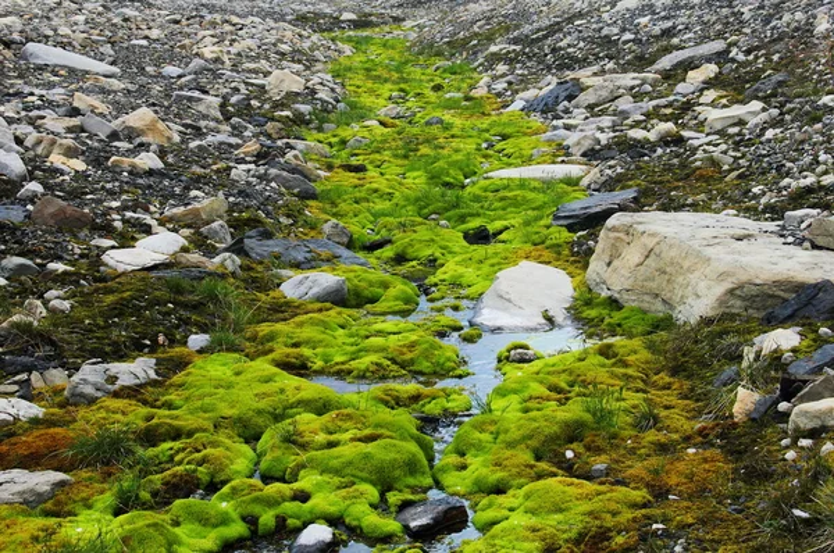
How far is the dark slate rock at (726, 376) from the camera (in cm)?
705.9
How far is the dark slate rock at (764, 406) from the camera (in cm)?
637.9
